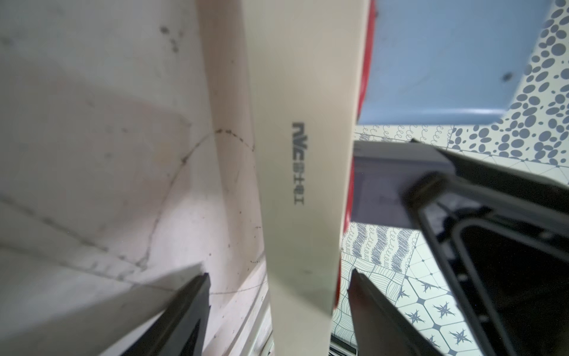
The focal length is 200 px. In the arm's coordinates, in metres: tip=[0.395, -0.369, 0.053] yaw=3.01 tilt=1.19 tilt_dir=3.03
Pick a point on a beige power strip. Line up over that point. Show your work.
Beige power strip: at (305, 39)
Going straight down, the gripper lands at: (280, 286)
Error right in the picture ≈ -0.010 m (measured parallel to the ground, though from here the point appears right of the landing spot)
Error up in the picture ≈ 0.092 m
Picture right, in the arm's axes = (cos(yaw), sin(yaw)) = (cos(3.01), sin(3.01)) = (-0.991, 0.131)
Picture up, in the arm's axes = (-sin(yaw), cos(yaw)) = (-0.131, -0.991)
Move = error right × picture right + error up × picture up = -0.010 × (-0.991, 0.131) + 0.092 × (-0.131, -0.991) = (-0.002, -0.092) m
Goal = tip + move = (0.395, -0.369) + (-0.002, -0.092) = (0.393, -0.461) m
Distance to move = √((-0.002)² + (-0.092)²) = 0.092 m
Lined up already (within 0.02 m)? 0.092 ≥ 0.02, so no
